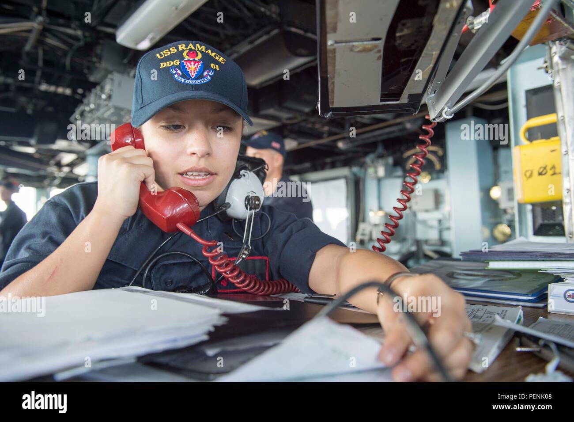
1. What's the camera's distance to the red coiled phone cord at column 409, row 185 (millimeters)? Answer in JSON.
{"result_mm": 812}
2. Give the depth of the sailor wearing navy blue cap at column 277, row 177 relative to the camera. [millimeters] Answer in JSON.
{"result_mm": 2218}
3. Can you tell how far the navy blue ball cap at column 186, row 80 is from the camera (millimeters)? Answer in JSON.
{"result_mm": 707}
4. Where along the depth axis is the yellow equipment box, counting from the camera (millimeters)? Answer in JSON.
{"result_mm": 1135}
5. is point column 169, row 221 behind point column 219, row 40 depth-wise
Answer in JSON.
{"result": false}
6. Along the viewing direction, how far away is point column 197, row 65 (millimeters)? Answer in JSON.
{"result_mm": 724}
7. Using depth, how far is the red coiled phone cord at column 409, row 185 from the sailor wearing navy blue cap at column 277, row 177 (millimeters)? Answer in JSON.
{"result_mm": 1438}
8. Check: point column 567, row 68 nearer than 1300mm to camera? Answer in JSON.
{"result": true}
